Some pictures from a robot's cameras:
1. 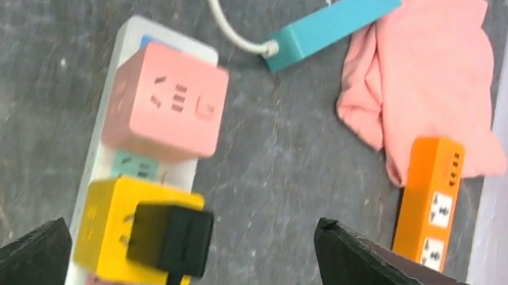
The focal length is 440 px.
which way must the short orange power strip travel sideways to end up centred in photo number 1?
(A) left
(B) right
A
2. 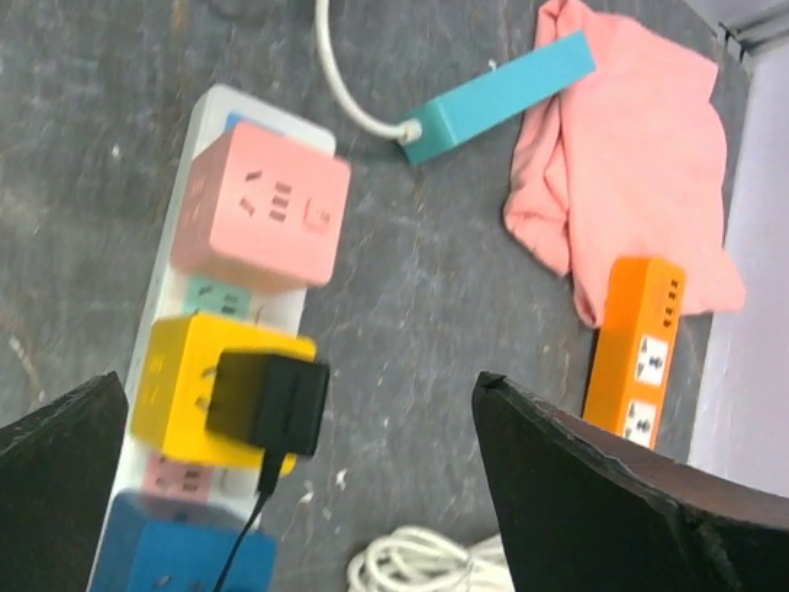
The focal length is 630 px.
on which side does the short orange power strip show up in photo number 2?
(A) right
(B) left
A
